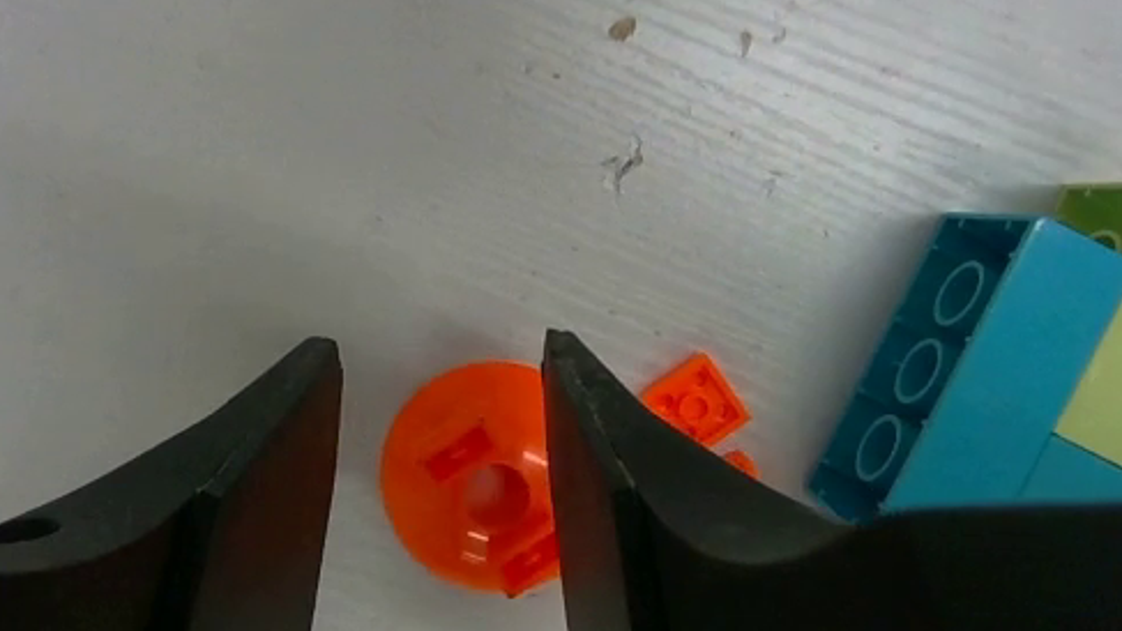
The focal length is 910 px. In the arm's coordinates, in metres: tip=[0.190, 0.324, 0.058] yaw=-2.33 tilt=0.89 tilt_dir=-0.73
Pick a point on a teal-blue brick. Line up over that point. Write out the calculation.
Teal-blue brick: pixel (1007, 309)
Where the gripper would land: (452, 335)
Error right in the picture ~ 0.094 m
Error up in the picture ~ 0.007 m
Picture right, in the arm's axes = (cos(yaw), sin(yaw)) = (cos(-2.33), sin(-2.33)) = (-0.688, -0.725)
Picture up, in the arm's axes = (-sin(yaw), cos(yaw)) = (0.725, -0.688)
Move = error right * picture right + error up * picture up = 0.094 * (-0.688, -0.725) + 0.007 * (0.725, -0.688) = (-0.060, -0.073) m
Goal = tip + move = (0.190, 0.324) + (-0.060, -0.073) = (0.130, 0.251) m
Distance to move = sqrt((-0.060)**2 + (-0.073)**2) = 0.094 m
Lined up to begin with (within 0.02 m)? 0.094 >= 0.02, so no
